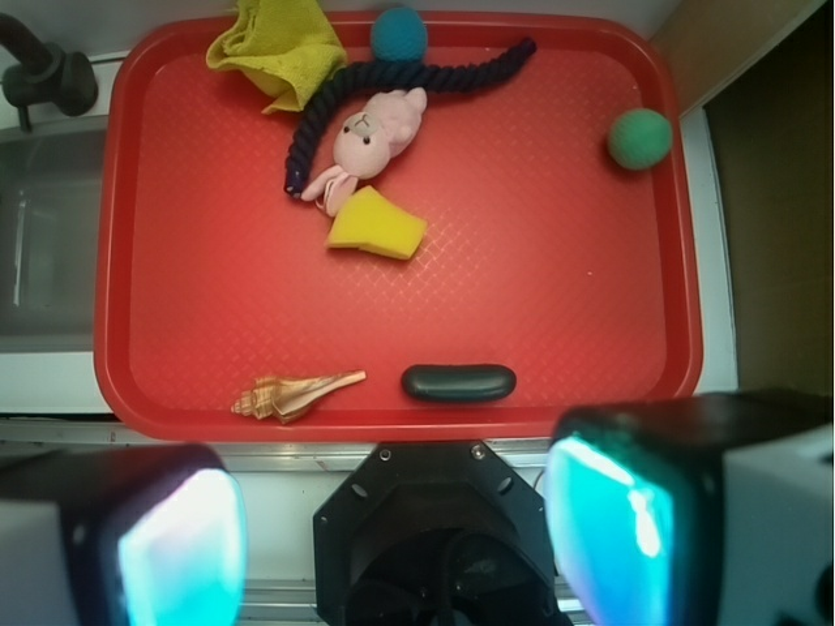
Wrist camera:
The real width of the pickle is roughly 2.3cm.
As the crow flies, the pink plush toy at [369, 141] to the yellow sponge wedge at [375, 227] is 5.5cm.
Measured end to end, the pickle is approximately 7.1cm.
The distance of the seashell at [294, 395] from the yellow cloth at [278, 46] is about 22.9cm.
